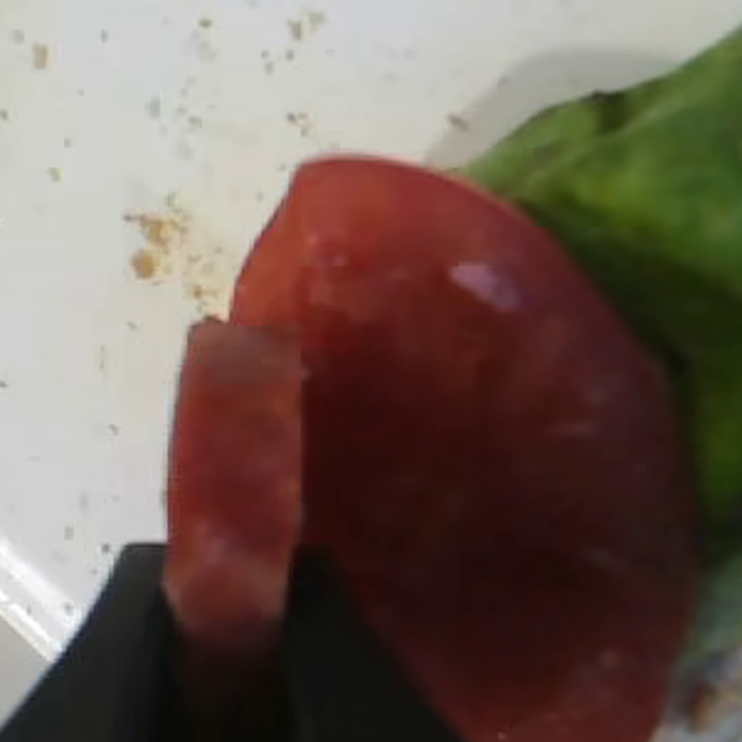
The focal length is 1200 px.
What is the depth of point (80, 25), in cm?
21.0
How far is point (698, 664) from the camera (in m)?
0.14
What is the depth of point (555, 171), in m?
0.13
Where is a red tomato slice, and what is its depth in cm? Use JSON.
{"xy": [494, 496], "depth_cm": 13.6}
